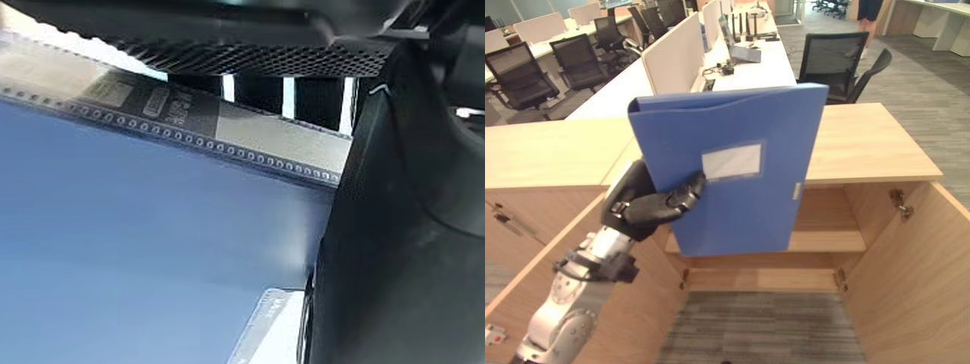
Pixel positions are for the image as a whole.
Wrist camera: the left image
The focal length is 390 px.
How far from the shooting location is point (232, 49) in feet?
0.24

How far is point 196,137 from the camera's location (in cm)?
8.7

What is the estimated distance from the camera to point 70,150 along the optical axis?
0.300 ft

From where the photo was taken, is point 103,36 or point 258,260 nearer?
point 103,36

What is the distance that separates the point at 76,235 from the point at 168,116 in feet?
0.15

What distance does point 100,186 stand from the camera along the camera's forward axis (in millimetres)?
99

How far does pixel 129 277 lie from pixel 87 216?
2.7cm

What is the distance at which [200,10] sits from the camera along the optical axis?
61 mm

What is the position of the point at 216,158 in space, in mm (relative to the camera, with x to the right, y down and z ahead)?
(-5, -5, 85)

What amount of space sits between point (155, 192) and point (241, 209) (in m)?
0.02

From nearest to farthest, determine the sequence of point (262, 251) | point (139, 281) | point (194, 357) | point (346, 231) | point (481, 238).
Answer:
1. point (481, 238)
2. point (346, 231)
3. point (262, 251)
4. point (139, 281)
5. point (194, 357)

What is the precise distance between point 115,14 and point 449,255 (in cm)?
6.5

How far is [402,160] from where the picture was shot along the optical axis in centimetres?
5.8

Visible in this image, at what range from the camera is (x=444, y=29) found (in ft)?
0.16

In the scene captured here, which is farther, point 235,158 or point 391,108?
point 235,158

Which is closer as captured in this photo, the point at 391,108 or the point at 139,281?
the point at 391,108

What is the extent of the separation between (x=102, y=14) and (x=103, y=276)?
8.3 cm

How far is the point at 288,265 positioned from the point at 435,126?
0.208 ft

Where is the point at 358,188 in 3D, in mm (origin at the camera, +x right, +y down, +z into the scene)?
(20, 1, 68)

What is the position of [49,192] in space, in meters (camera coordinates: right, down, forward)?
(-0.044, 0.002, 0.102)

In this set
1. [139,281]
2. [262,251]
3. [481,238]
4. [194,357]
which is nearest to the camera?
[481,238]

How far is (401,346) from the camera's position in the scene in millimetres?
73

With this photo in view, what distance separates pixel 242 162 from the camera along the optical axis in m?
0.09
